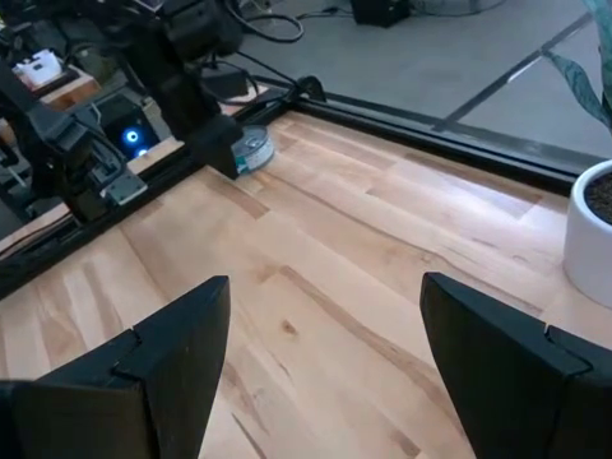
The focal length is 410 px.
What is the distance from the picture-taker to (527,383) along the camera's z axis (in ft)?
0.223

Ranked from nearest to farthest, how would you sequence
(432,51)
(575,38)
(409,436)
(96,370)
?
(96,370) < (409,436) < (575,38) < (432,51)

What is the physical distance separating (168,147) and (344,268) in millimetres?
487

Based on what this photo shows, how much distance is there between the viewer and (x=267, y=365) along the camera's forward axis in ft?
1.202

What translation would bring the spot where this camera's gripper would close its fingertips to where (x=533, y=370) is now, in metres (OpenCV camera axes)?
(0.028, 0.004, -0.043)

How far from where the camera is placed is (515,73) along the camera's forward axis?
7.372ft

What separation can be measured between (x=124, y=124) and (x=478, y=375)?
2532 mm

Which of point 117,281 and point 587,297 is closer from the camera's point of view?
point 587,297

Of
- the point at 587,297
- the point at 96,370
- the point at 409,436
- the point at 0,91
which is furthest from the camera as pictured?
the point at 0,91

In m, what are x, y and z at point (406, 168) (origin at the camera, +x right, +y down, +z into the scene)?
(0.122, -0.074, 0.512)

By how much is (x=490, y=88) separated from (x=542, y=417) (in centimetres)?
248.3

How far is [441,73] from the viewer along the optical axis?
250.9 cm

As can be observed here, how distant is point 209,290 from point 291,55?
3793mm

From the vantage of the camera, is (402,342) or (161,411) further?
(402,342)

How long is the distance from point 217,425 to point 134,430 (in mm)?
316

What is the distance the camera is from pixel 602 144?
5.461ft

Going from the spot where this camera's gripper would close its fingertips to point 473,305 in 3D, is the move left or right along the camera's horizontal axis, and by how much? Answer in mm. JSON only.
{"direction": "right", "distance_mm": 27}

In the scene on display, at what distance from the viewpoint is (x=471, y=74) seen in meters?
2.387

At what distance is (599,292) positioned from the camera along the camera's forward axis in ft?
1.022

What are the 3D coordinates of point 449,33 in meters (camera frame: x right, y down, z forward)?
(0.994, -1.360, 2.899)

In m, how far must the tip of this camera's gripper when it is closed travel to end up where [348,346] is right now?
0.262

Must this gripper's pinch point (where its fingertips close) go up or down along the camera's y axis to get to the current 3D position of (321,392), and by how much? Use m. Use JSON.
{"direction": "down", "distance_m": 0.112}

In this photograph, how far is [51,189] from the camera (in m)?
0.552

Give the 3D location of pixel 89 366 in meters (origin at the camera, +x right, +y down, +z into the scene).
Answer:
(-0.032, 0.020, 0.061)

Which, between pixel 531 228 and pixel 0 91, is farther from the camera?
pixel 0 91

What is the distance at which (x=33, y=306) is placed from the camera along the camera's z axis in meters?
0.534

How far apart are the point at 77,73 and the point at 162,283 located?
4.582ft
